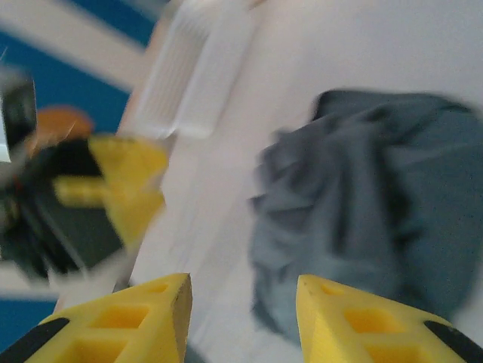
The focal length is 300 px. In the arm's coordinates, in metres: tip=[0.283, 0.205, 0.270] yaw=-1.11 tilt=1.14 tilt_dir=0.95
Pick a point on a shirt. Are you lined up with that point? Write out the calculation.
Shirt: pixel (377, 205)
Going straight down, the gripper lands at: (451, 314)
Gap right in the picture ≈ -0.012 m
Gap up in the picture ≈ 0.079 m
Picture right, in the arm's axes = (cos(yaw), sin(yaw)) = (cos(-1.11), sin(-1.11)) = (0.445, -0.896)
Picture up, in the arm's axes = (-sin(yaw), cos(yaw)) = (0.896, 0.445)
Move = gap right · picture right + gap up · picture up = -0.012 · (0.445, -0.896) + 0.079 · (0.896, 0.445) = (0.065, 0.046) m
Goal = tip + move = (0.283, 0.205) + (0.065, 0.046) = (0.348, 0.251) m
Length of the move = √(0.065² + 0.046²) = 0.080 m
Lined up (within 0.02 m)? 0.080 ≥ 0.02, so no
